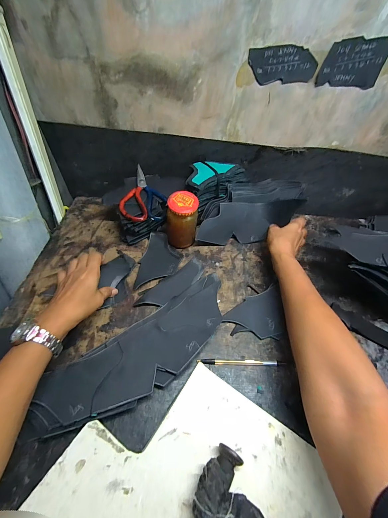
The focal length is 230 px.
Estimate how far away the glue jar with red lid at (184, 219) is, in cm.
47.0
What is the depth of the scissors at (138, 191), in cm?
50.2
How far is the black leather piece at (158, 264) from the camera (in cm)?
46.9
